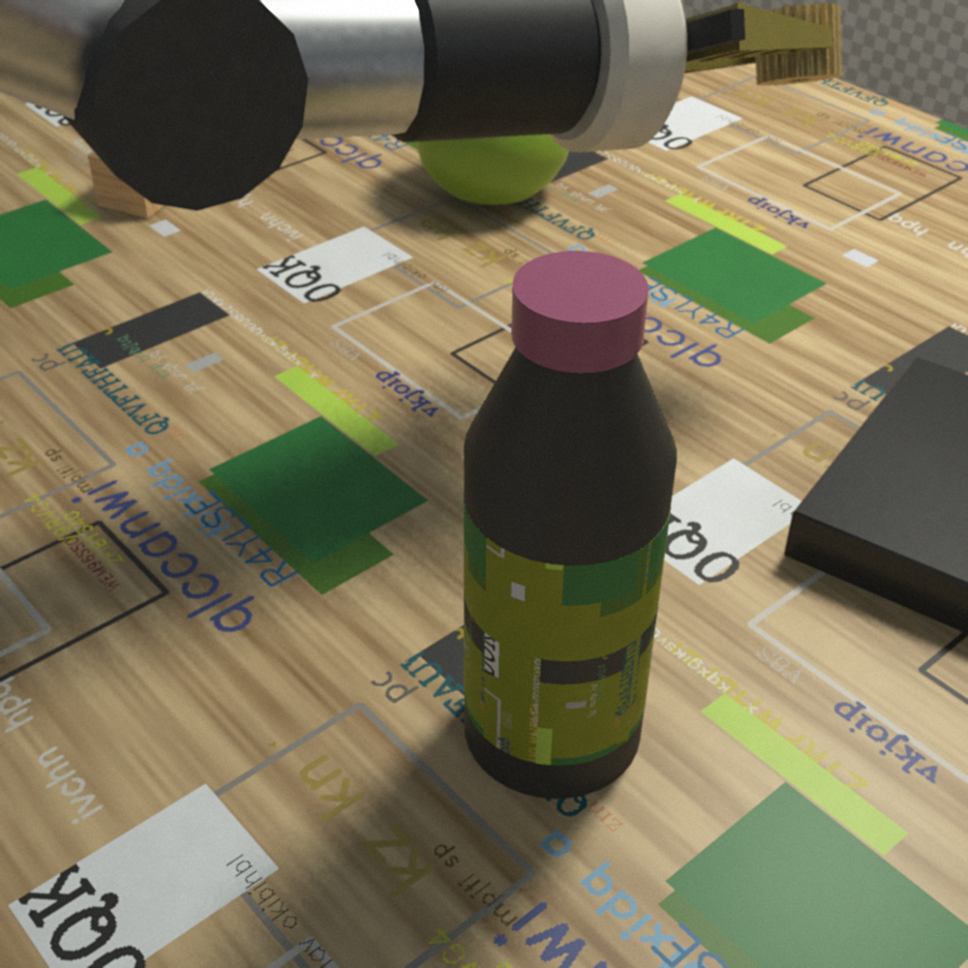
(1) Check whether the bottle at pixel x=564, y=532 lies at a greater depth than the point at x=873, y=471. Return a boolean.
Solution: false
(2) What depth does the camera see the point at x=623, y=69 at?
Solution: About 40.0 cm from the camera.
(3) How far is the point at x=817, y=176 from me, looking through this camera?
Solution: 65.6 cm, roughly.
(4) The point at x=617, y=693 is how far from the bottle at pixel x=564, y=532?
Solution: About 6.3 cm.
